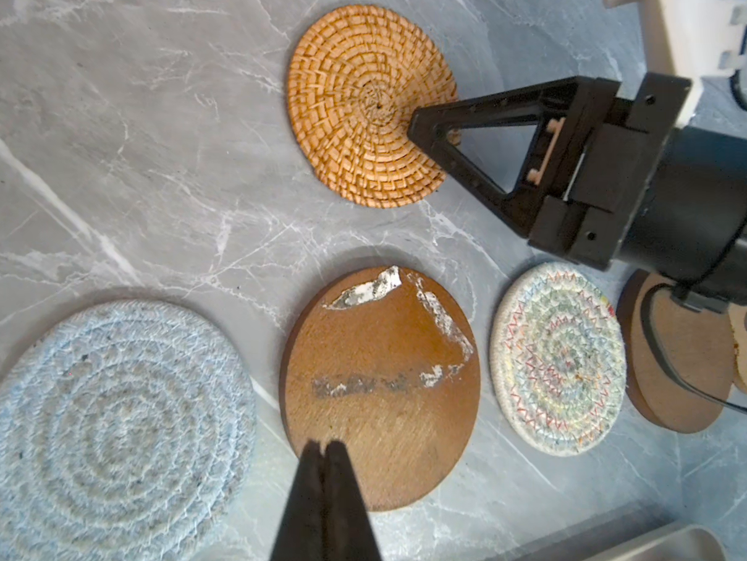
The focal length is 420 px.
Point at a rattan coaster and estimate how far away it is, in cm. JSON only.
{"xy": [370, 69], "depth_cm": 22.9}
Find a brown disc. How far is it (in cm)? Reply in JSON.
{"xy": [379, 386], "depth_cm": 20.4}
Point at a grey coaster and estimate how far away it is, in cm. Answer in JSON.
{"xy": [115, 438], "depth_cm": 16.9}
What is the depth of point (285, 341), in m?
0.202
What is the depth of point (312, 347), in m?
0.195
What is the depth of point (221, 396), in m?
0.184
